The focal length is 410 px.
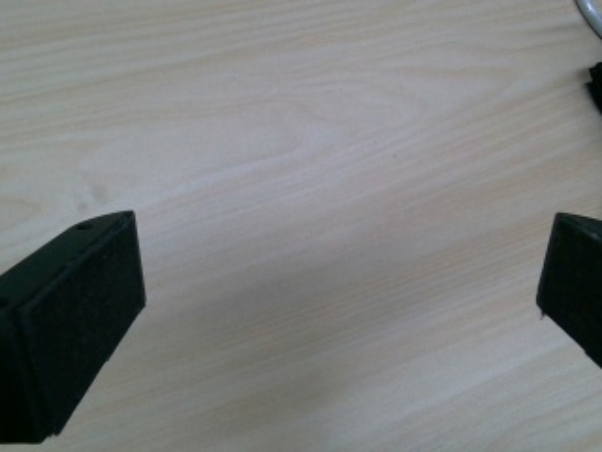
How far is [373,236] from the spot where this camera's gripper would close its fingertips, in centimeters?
7.0

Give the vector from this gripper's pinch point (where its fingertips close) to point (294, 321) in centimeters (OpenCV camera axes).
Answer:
(-1.5, 3.1, 5.4)

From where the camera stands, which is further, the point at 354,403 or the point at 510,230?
the point at 510,230

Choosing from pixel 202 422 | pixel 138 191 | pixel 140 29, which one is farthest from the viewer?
pixel 140 29

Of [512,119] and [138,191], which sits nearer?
[138,191]

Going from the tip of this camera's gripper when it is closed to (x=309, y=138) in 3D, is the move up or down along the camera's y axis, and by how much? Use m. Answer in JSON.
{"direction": "up", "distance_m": 0.048}

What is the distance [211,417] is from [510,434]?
0.120 meters

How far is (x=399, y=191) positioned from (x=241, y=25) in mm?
114

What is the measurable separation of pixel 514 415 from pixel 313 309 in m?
0.094

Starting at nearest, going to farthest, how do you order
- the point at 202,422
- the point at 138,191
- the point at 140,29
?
1. the point at 202,422
2. the point at 138,191
3. the point at 140,29

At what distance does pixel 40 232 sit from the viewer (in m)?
0.166

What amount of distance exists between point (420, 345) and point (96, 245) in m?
0.136

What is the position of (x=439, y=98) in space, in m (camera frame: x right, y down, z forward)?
(0.070, -0.064, 0.204)

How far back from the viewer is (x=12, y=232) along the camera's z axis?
0.165 meters

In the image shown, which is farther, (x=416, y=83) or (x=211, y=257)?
(x=416, y=83)

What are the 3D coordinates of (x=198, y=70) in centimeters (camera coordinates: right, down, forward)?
(-4.8, -7.4, 19.5)

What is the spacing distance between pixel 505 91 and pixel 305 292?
14.9cm

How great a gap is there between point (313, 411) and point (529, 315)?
0.104m

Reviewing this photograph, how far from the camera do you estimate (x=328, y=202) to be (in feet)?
0.599

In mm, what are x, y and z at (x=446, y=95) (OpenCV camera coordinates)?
(74, -67, 205)

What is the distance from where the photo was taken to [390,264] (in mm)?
178

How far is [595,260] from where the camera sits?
0.076 meters

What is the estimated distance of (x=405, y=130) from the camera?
19.7 cm

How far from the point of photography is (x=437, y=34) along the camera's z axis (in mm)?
216

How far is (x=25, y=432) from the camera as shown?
2.45 inches

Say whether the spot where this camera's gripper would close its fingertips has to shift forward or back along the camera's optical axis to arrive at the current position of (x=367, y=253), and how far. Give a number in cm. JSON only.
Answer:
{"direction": "forward", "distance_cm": 6.5}

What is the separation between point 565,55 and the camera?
8.71 inches
